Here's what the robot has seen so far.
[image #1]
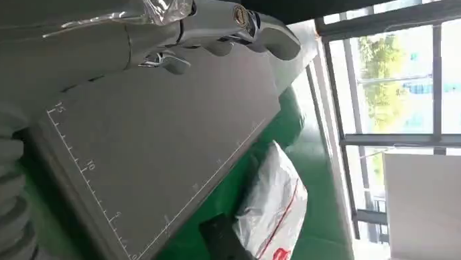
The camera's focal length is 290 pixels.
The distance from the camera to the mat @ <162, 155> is 29.4 cm.
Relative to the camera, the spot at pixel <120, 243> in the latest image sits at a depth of 25.5 cm.
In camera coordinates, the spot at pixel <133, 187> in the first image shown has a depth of 26.7 cm.
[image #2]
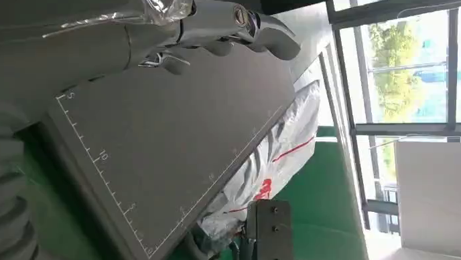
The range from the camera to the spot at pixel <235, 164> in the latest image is 35.3 cm.
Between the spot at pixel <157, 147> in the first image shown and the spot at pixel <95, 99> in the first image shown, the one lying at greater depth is the spot at pixel <157, 147> in the first image shown.
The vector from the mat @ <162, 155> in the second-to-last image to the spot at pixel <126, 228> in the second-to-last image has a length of 7.5 cm.
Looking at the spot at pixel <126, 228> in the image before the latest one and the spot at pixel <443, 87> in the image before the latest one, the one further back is the spot at pixel <443, 87> in the image before the latest one.
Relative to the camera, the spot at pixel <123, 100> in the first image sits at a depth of 26.0 cm.
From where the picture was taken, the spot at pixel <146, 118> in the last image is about 25.4 cm away.
